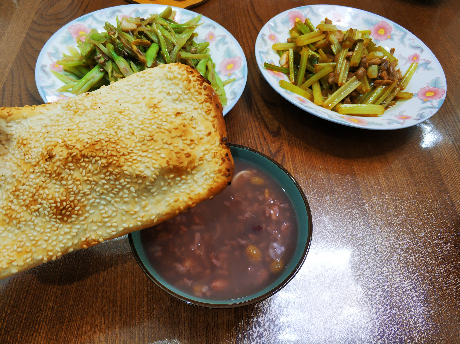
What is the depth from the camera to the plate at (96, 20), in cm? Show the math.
Edges: (39, 54), (247, 68)
Actual span across the line of sight: about 22.8 cm
Span in pixels = sqrt((247 - 39)^2 + (68 - 54)^2) = 208 px
Focal length: about 360 px
Depth = focal length * actual span / span in pixels = 360 * 22.8 / 208 = 39.5 cm
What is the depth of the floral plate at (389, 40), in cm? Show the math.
Edges: (257, 36), (444, 97)
Actual span across the line of sight: about 23.2 cm
Span in pixels = sqrt((444 - 257)^2 + (97 - 36)^2) = 197 px
Depth = focal length * actual span / span in pixels = 360 * 23.2 / 197 = 42.4 cm
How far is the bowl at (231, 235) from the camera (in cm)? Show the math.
Edges: (161, 289), (291, 174)
Actual span across the line of sight: about 13.2 cm
Span in pixels = sqrt((291 - 161)^2 + (289 - 174)^2) = 174 px
Depth = focal length * actual span / span in pixels = 360 * 13.2 / 174 = 27.3 cm
